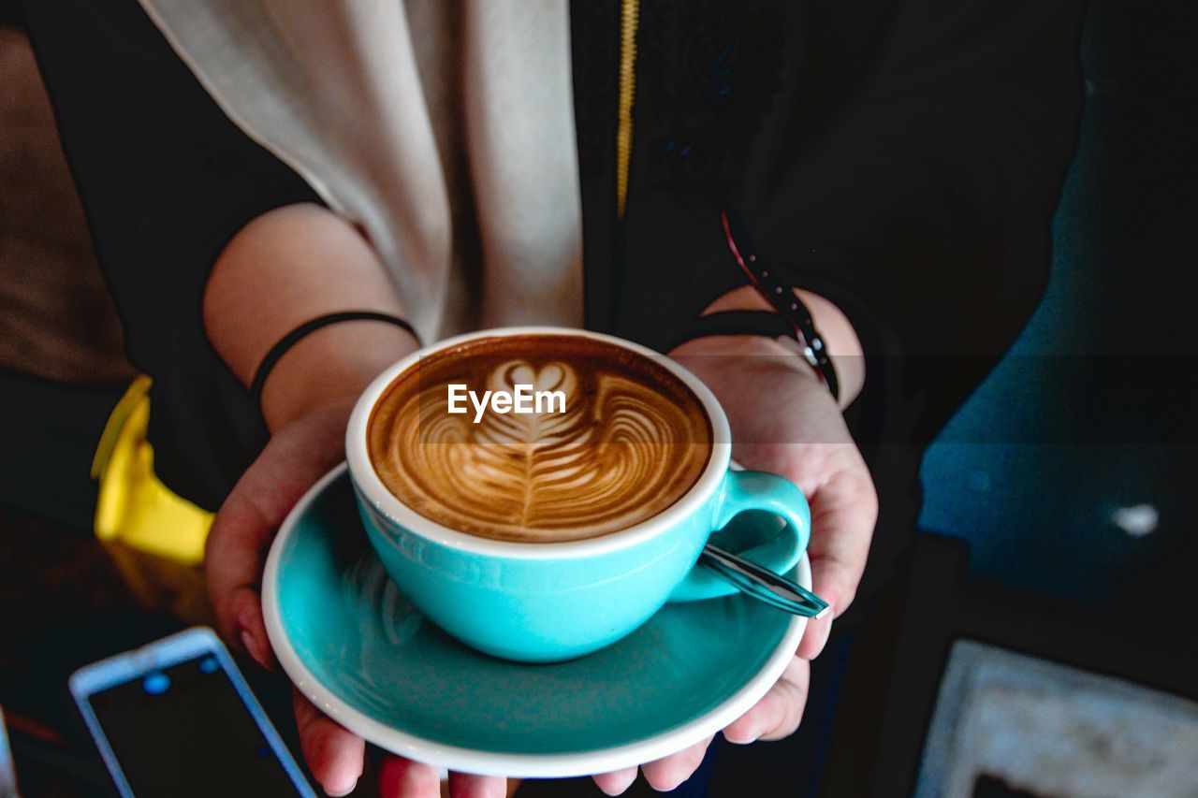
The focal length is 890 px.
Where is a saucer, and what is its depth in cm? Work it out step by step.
Position in the image: (497, 694)
Endpoints: (268, 622), (752, 703)
Apparent size = sqrt((752 - 268)^2 + (703 - 622)^2) = 491 px
Actual size: about 13.7 cm
Depth = focal length * actual size / apparent size = 890 * 13.7 / 491 = 24.8 cm
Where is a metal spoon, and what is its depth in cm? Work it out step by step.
Position in the image: (764, 584)
Endpoints: (701, 554), (825, 614)
Apparent size = sqrt((825 - 701)^2 + (614 - 554)^2) = 138 px
Actual size: about 4.0 cm
Depth = focal length * actual size / apparent size = 890 * 4.0 / 138 = 25.8 cm
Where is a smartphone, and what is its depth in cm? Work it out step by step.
Position in the image: (183, 722)
Endpoints: (76, 673), (313, 792)
Apparent size = sqrt((313 - 76)^2 + (792 - 673)^2) = 265 px
Actual size: about 10.8 cm
Depth = focal length * actual size / apparent size = 890 * 10.8 / 265 = 36.3 cm
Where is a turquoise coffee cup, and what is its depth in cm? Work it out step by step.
Position in the image: (569, 572)
Endpoints: (375, 550), (807, 532)
Apparent size = sqrt((807 - 375)^2 + (550 - 532)^2) = 432 px
Actual size: about 11.6 cm
Depth = focal length * actual size / apparent size = 890 * 11.6 / 432 = 23.9 cm
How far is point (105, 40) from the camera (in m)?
0.409
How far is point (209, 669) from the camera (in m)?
0.382
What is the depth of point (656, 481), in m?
0.252
